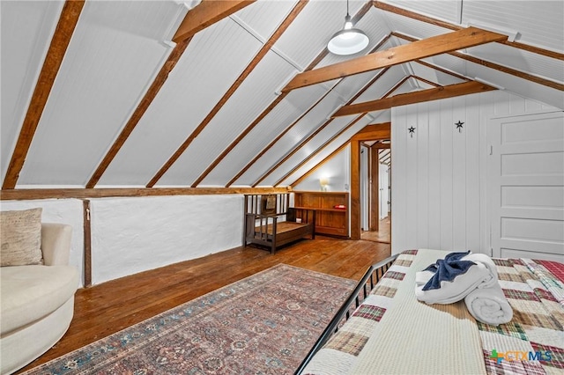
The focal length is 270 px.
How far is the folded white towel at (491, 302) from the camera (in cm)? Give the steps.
Endpoints: (479, 287), (499, 325)
Real size: about 18.8 cm
Apparent size = sqrt((499 - 479)^2 + (325 - 287)^2) = 43 px
Depth = focal length * real size / apparent size = 270 * 18.8 / 43 = 118.0 cm
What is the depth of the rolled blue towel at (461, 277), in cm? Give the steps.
Endpoints: (416, 298), (491, 259)
Real size: about 40.3 cm
Apparent size = sqrt((491 - 416)^2 + (298 - 259)^2) = 85 px
Depth = focal length * real size / apparent size = 270 * 40.3 / 85 = 128.0 cm
